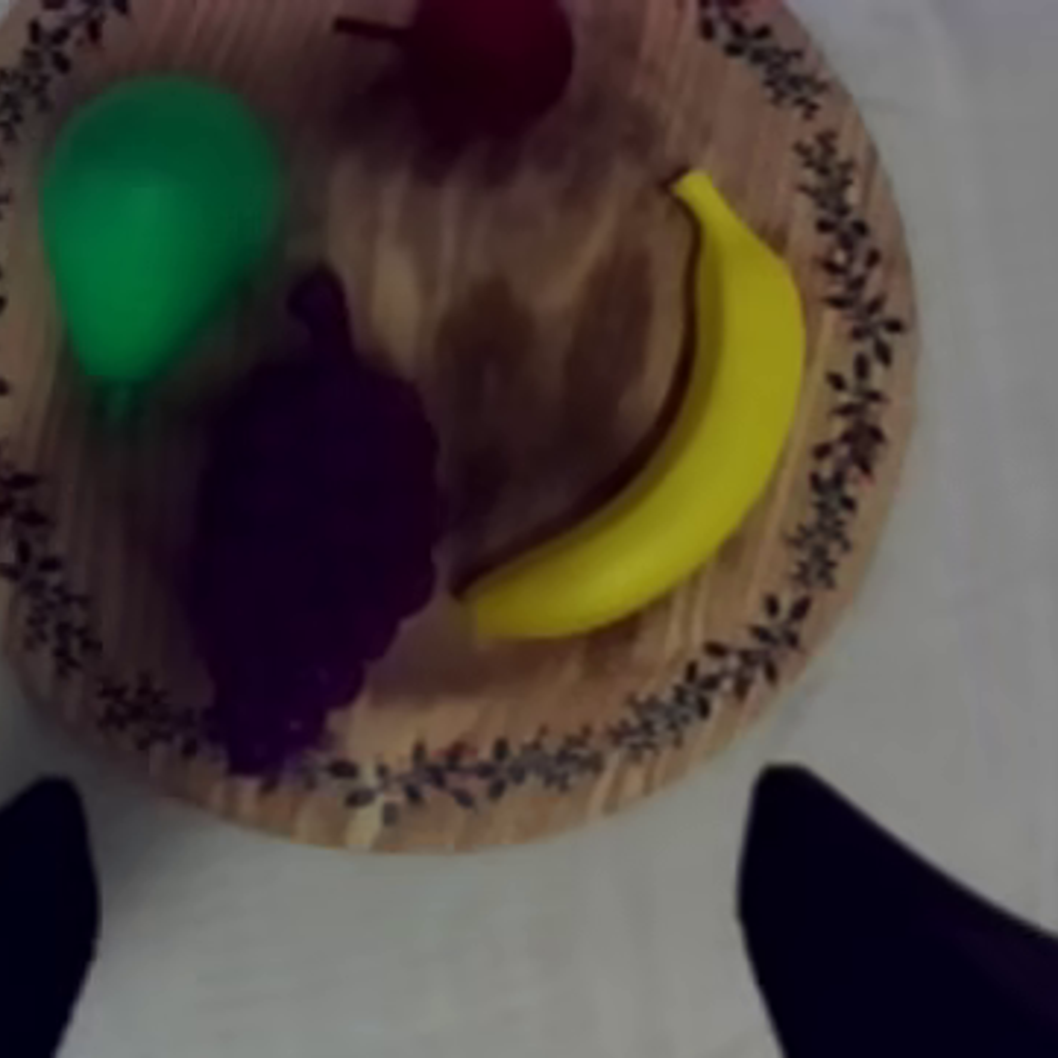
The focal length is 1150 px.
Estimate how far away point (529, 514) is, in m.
0.326
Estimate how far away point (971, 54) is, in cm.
33.4
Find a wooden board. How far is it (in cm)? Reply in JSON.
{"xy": [508, 250], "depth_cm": 31.7}
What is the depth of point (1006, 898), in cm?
38.1
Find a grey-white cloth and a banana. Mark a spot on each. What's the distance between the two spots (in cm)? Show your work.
Grey-white cloth: pixel (1056, 704), depth ≈ 37.2 cm
Banana: pixel (605, 567), depth ≈ 30.4 cm
Gap across the image ≈ 18.5 cm
Depth gap = 37.2 - 30.4 = 6.8 cm
Total distance = √(gap across the image² + depth gap²) = √(18.5² + 6.8²) = 19.7 cm
